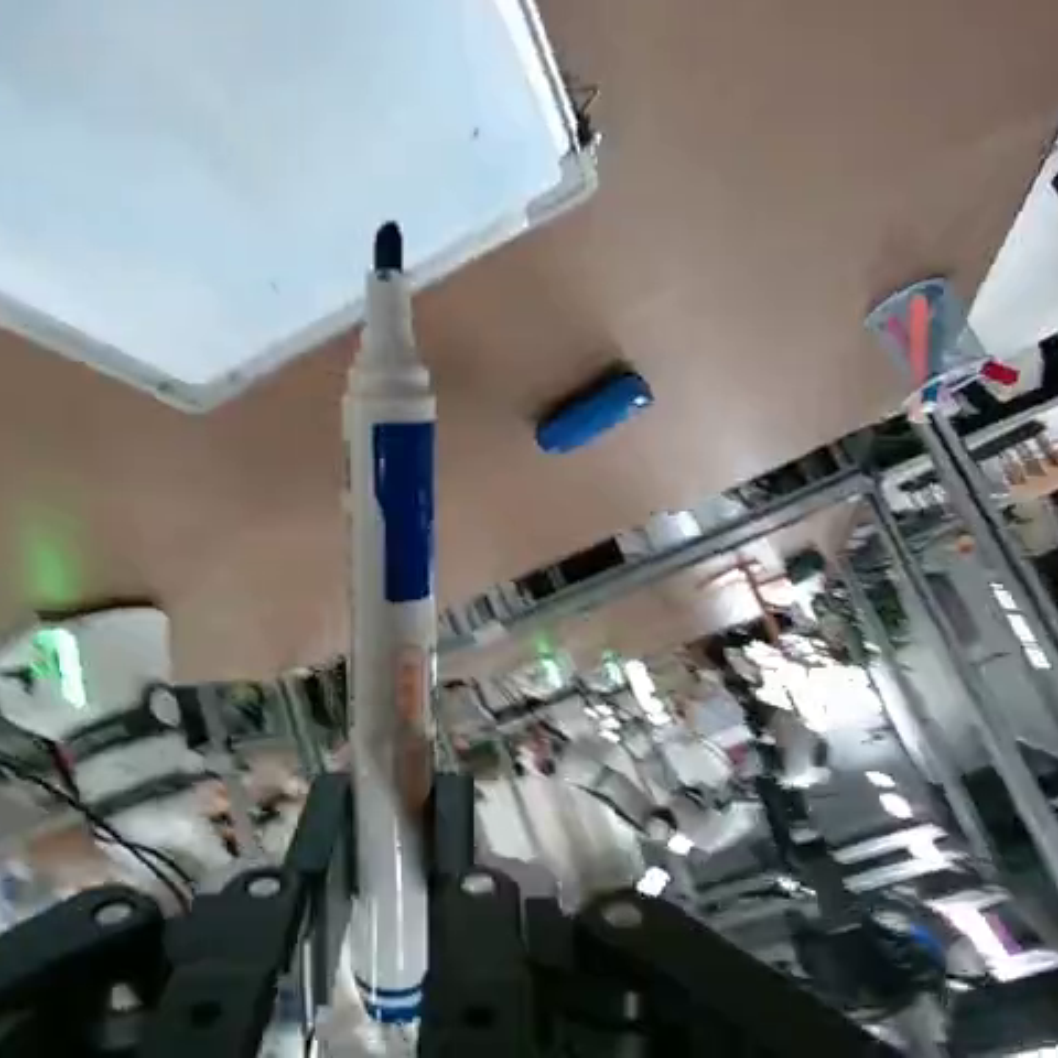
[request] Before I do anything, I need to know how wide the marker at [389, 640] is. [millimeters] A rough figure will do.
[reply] 13 millimeters
